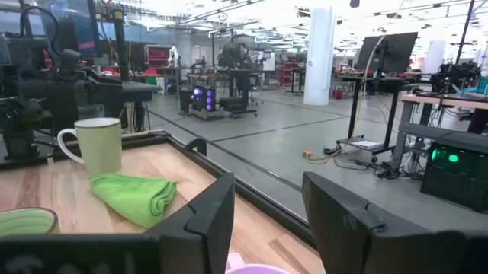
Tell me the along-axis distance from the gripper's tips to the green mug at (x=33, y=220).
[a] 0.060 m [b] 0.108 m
[b] 0.108 m
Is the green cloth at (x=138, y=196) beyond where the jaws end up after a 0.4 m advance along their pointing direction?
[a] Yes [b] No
[b] No
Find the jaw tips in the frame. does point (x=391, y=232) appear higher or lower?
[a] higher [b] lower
[b] lower
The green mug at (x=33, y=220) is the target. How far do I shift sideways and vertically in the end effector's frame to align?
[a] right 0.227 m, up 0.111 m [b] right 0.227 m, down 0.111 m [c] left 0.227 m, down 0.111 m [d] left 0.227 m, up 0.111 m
[c] left 0.227 m, down 0.111 m
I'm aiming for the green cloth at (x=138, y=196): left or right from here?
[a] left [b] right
[a] left
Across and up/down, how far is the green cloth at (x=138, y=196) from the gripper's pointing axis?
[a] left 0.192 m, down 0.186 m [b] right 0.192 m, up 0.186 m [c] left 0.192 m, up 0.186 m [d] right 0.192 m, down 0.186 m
[a] left 0.192 m, down 0.186 m
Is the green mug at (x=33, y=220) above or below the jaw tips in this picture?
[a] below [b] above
[a] below
